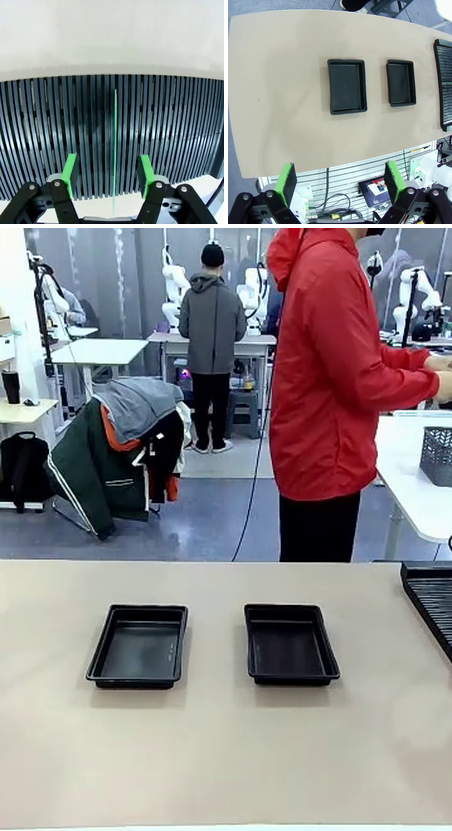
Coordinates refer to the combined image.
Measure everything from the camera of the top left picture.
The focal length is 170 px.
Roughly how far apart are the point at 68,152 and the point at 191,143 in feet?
0.604

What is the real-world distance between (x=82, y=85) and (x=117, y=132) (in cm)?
7.2

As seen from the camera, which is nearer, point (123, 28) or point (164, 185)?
point (164, 185)

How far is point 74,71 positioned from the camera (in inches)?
7.72

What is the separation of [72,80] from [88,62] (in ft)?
0.122

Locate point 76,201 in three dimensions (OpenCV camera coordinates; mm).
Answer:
(-59, 149, 246)

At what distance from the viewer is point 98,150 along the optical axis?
0.679 ft

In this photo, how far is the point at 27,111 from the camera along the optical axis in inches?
6.91

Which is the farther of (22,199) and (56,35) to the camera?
(56,35)

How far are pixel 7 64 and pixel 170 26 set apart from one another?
224 mm

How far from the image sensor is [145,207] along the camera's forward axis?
0.079 metres

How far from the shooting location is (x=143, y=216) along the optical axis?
73 millimetres

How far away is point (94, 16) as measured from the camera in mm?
182

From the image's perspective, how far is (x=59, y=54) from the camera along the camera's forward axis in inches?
7.33

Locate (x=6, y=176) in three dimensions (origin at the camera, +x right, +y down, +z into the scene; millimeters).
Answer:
(-147, 89, 187)

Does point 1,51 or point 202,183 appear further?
point 202,183

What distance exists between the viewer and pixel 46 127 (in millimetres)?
185
